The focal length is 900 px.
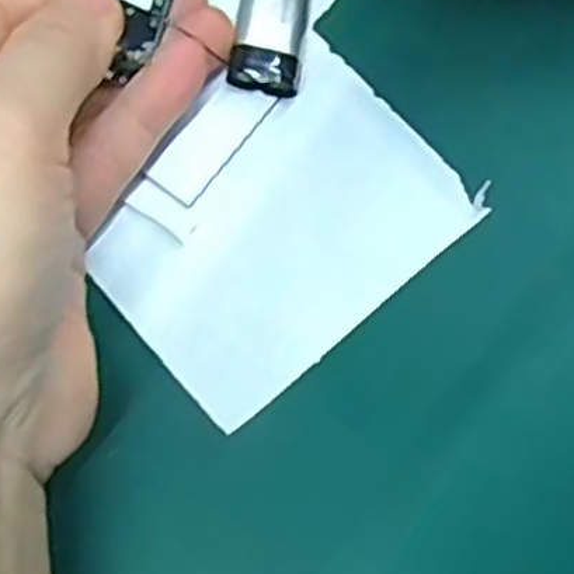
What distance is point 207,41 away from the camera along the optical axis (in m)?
0.21

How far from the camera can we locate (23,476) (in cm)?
16.3

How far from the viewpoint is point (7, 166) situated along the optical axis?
0.499 ft

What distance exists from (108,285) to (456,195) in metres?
0.08

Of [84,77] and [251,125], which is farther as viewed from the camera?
[251,125]

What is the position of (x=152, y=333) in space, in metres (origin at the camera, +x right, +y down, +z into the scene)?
(-0.031, 0.011, 0.208)

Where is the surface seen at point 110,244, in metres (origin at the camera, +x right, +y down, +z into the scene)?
(-0.042, -0.010, 0.213)

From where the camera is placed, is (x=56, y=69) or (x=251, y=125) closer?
(x=56, y=69)

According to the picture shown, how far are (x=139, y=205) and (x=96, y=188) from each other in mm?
16

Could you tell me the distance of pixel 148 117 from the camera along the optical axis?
201 millimetres

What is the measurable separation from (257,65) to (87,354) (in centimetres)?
7.9

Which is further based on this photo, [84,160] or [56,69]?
[84,160]

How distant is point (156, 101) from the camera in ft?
0.66

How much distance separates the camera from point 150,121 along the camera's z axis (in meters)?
0.20

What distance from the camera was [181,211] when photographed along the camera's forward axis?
8.44 inches

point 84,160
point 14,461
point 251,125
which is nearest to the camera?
point 14,461

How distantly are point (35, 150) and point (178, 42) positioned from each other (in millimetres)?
59

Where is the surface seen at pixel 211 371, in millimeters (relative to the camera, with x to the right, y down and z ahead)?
(-17, 19, 205)

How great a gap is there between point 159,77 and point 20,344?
0.07 metres

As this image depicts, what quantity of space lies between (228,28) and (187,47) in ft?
0.05

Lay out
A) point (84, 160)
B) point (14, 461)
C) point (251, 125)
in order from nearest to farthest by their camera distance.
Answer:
point (14, 461) < point (84, 160) < point (251, 125)

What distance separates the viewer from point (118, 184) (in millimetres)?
202

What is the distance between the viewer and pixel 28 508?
166mm
